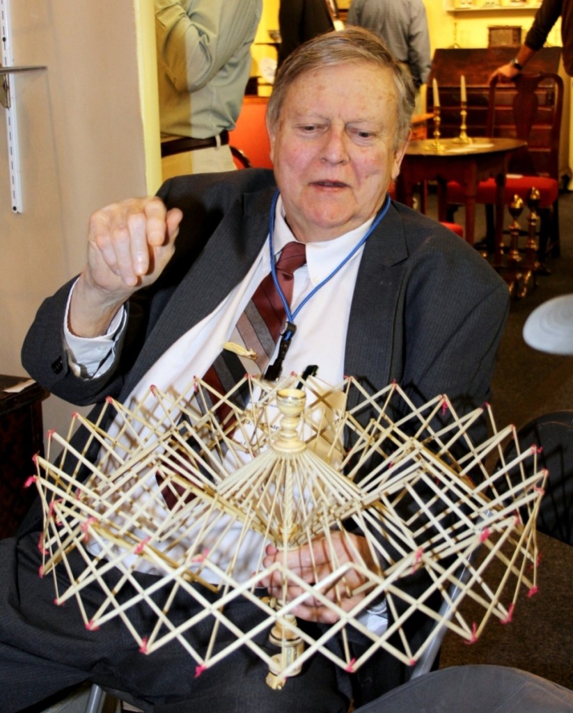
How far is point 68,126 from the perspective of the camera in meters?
1.78

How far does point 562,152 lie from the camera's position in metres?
7.54

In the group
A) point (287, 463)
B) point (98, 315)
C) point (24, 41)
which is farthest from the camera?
point (24, 41)

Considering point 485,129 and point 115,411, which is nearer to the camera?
point 115,411

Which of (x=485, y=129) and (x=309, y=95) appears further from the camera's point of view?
(x=485, y=129)

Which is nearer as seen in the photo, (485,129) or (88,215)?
(88,215)

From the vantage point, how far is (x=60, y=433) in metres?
2.04

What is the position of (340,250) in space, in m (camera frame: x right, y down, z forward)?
(0.08, -0.16, 1.26)

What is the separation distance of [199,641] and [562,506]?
0.49 m

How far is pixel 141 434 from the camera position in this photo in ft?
3.72

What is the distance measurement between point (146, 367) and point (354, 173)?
16.9 inches

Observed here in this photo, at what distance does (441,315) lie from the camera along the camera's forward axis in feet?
3.80

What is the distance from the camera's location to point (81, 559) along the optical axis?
1.14m

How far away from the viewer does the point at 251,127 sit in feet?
12.6

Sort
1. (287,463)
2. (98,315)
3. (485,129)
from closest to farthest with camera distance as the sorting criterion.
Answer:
1. (287,463)
2. (98,315)
3. (485,129)

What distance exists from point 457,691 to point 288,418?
0.96ft

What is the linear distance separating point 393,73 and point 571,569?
4.58 ft

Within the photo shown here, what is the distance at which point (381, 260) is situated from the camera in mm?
1222

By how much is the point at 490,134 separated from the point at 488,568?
3.92 meters

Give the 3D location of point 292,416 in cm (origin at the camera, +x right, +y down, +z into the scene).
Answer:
(1, 5, 68)

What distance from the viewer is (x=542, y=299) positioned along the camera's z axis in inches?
164

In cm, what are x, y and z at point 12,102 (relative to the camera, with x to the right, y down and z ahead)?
(-61, -57, 185)

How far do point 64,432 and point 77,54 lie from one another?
0.89 m
